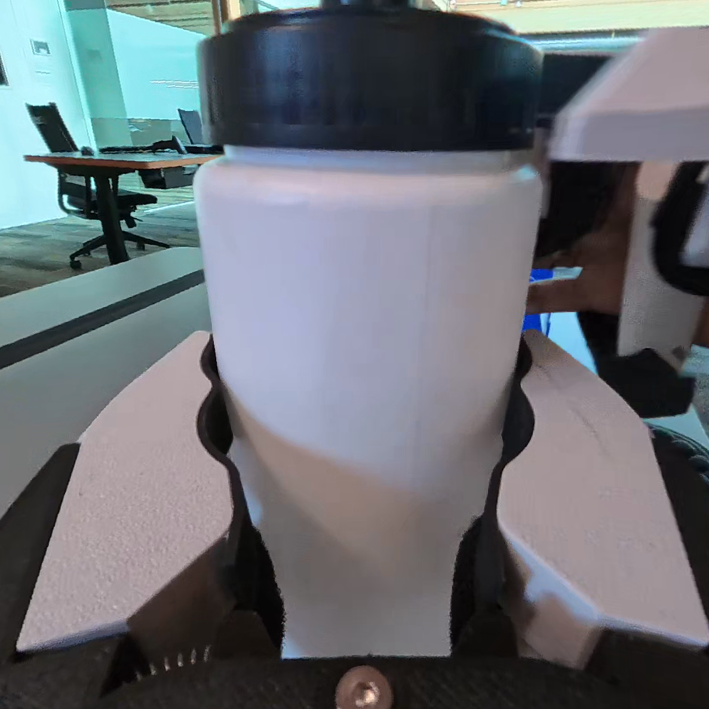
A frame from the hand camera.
Is the white bottle at (367, 321) set back farther from the camera than pixel (589, 340)? Nope.
Does the black spout lid at (367, 85) appear deeper in the image than pixel (135, 18)? Nope.
Which of pixel (604, 478) and pixel (589, 54) is the camera farther from? Pixel (589, 54).
Calculate the distance from the white bottle at (367, 321) to the black spout lid at (367, 85). I need it in cm. Roughly 3.5 cm.
